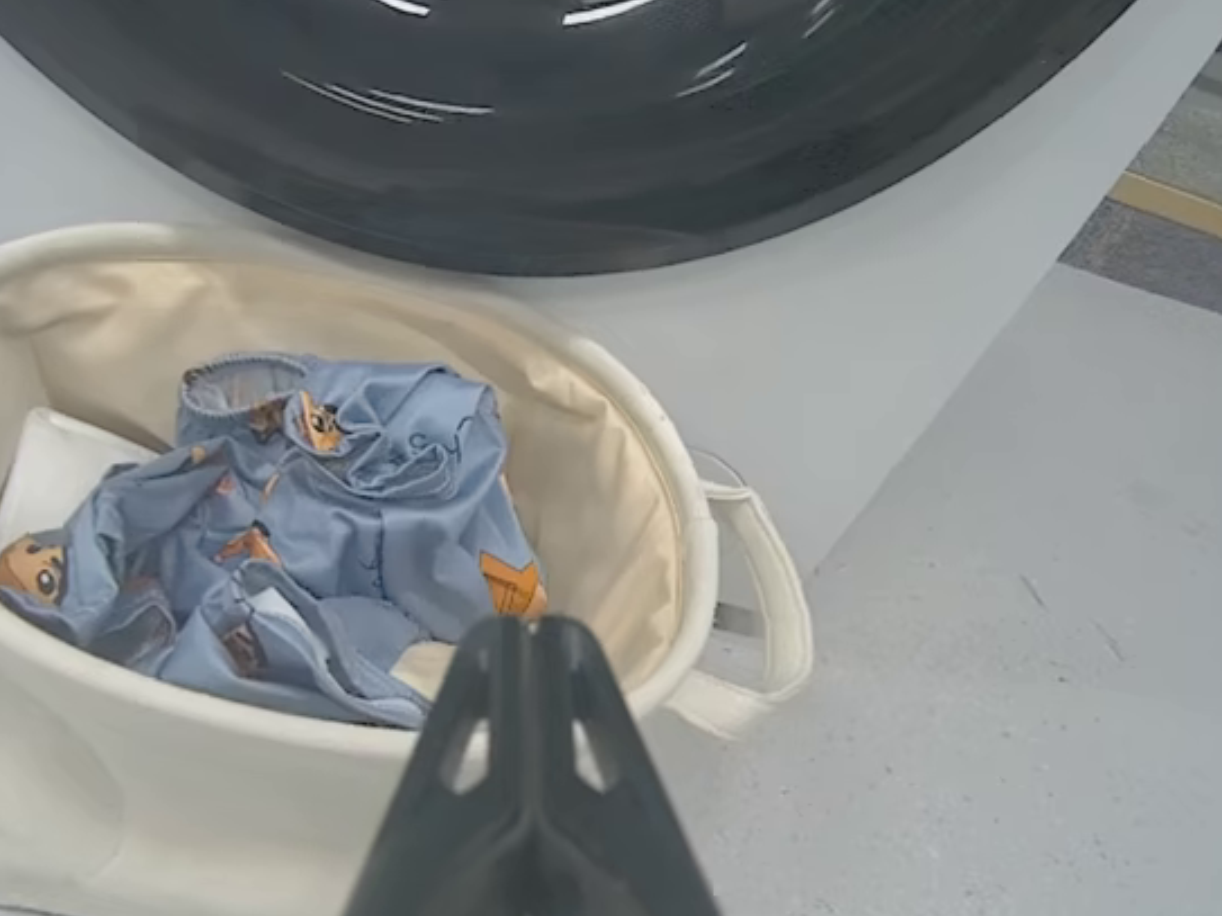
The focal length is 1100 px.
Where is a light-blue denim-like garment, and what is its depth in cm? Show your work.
Pixel: (293, 478)
Edge pixels: (82, 507), (534, 559)
Size in pixels = sqrt((534 - 82)^2 + (559 - 507)^2) = 455 px
Physical size: about 17.9 cm
Depth = focal length * physical size / size in pixels = 1100 * 17.9 / 455 = 43.3 cm
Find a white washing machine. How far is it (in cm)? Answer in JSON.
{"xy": [694, 39], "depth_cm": 41.2}
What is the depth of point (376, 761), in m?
0.337
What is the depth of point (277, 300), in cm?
50.2
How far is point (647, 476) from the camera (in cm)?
47.5
